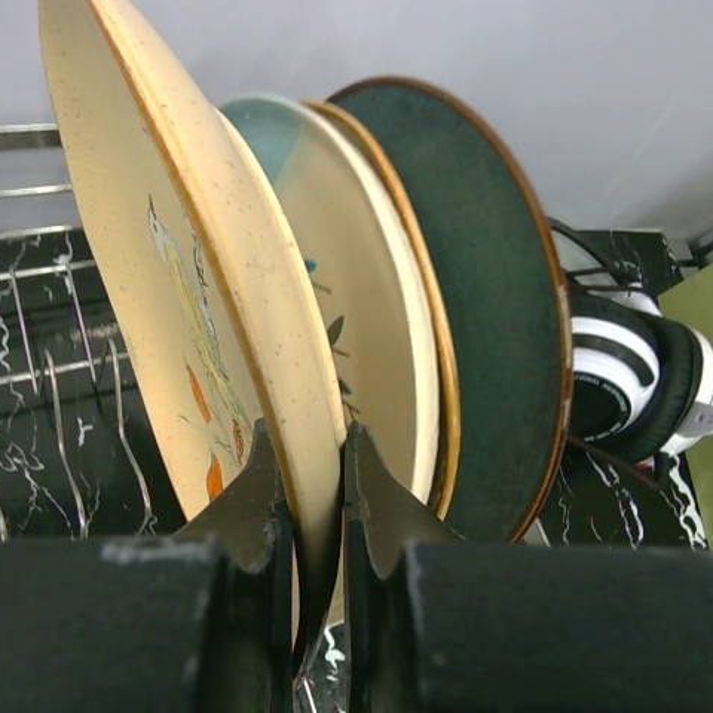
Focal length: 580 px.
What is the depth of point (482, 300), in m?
0.194
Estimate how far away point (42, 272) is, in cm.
34.7
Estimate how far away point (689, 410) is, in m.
0.340
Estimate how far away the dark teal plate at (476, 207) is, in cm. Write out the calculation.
Physical span ~ 15.3 cm
Edge pixels: (415, 80), (537, 515)
Apparent span = sqrt((537 - 415)**2 + (515 - 80)**2) = 452 px
Depth = focal length * physical span / apparent span = 580 * 15.3 / 452 = 19.6 cm
